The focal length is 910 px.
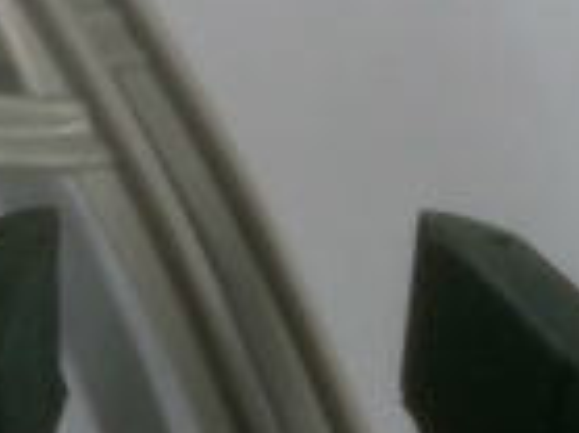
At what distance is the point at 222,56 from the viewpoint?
5.56 inches

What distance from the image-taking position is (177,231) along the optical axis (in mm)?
127

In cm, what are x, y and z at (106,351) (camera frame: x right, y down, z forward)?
(-2.6, 1.9, 12.7)

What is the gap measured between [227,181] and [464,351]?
5.0 cm

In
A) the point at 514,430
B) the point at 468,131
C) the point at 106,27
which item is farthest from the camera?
the point at 468,131

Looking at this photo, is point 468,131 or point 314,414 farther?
point 468,131

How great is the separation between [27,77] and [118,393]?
0.152 feet

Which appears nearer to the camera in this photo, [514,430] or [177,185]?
[514,430]

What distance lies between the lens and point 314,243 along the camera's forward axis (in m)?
0.144

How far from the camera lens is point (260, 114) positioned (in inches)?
5.62

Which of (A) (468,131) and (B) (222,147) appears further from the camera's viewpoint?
(A) (468,131)

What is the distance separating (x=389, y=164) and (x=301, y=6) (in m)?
0.029

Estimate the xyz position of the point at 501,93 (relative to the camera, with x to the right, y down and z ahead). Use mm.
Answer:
(36, -21, 163)

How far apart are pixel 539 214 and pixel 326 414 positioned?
0.181 ft

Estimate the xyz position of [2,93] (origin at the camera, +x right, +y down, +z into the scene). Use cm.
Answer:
(-3.9, -1.7, 12.0)

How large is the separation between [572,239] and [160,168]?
0.253 ft

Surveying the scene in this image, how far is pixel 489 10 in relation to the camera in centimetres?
16.3

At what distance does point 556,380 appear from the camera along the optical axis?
76 millimetres

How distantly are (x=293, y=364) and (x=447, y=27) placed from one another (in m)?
0.065

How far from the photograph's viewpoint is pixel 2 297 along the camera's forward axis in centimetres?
7.7

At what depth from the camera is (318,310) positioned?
0.143 metres

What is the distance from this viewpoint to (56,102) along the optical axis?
12.1 cm

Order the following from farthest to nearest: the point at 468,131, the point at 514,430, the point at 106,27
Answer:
the point at 468,131 → the point at 106,27 → the point at 514,430
